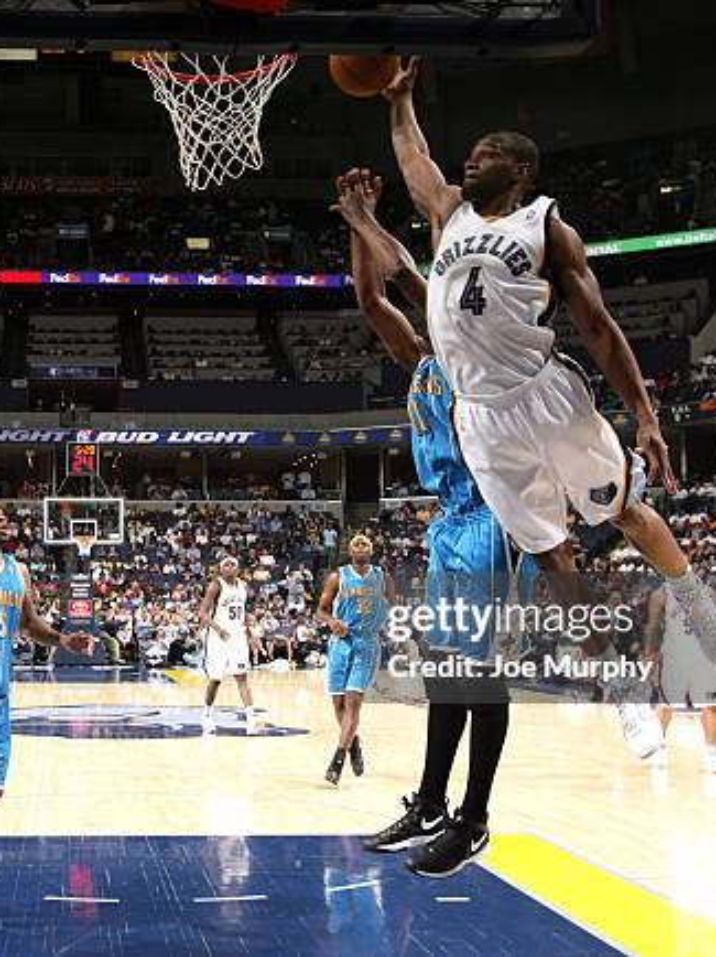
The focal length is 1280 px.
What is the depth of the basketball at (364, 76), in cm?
389.8
